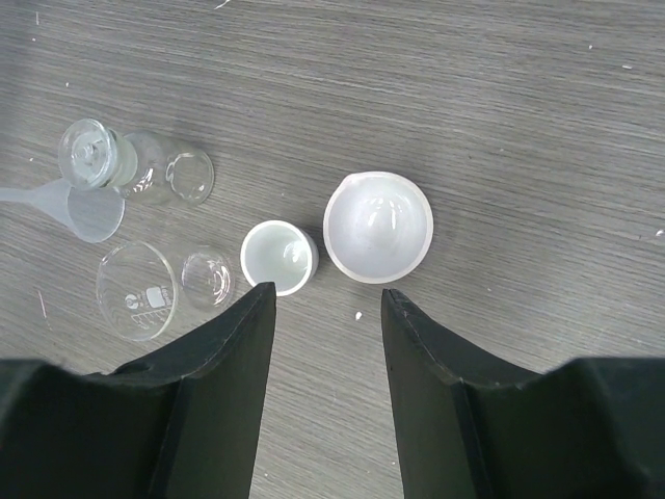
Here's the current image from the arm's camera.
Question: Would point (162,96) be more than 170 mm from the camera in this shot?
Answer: yes

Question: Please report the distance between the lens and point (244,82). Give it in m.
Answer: That's 0.29 m.

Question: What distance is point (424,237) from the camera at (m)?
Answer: The depth is 0.23 m.

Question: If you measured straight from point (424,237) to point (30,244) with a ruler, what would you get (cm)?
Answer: Estimated: 34 cm.

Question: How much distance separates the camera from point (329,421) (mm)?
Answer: Point (329,421) sits about 272 mm away.

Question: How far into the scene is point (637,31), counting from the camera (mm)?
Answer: Estimated at 215 mm.

